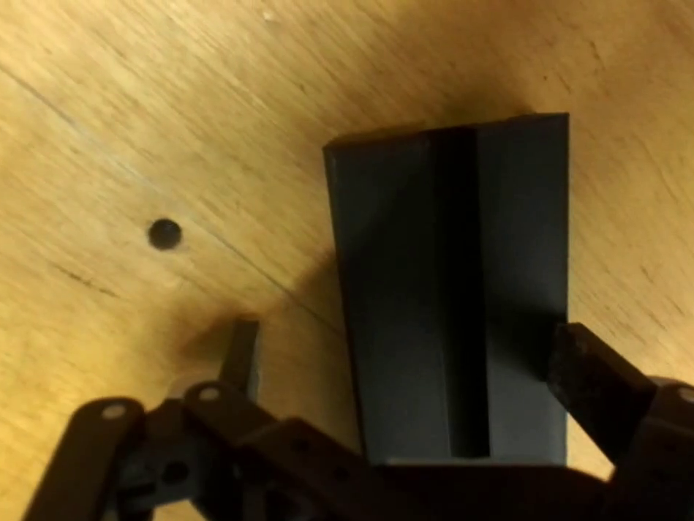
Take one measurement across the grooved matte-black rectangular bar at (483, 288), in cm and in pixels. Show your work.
True size ~ 6.0 cm
Edge pixels: (342, 290), (567, 288)
Size in the image = sqrt((567 - 342)**2 + (290 - 288)**2) = 225 px
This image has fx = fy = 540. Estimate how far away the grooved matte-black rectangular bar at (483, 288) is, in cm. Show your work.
Depth = focal length * true size / size in the image = 540 * 6.0 / 225 = 14.4 cm
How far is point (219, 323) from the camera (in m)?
0.161
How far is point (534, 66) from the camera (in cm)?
14.7
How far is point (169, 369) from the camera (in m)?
0.163
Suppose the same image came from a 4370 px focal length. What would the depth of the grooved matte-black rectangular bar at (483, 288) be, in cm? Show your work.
Depth = focal length * true size / size in the image = 4370 * 6.0 / 225 = 116.5 cm
